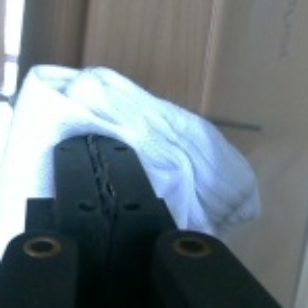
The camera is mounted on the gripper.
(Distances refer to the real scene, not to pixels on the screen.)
Report the point-to-point distance between the spot at pixel (90, 111) and the spot at pixel (80, 136).
About 0.7 cm.

Report the point-to-point distance between the spot at pixel (69, 190) and the spot at pixel (124, 202).
About 1.1 cm.

Report the point-to-point distance between the spot at pixel (32, 257) and the spot at pixel (86, 15).
About 10.6 cm.

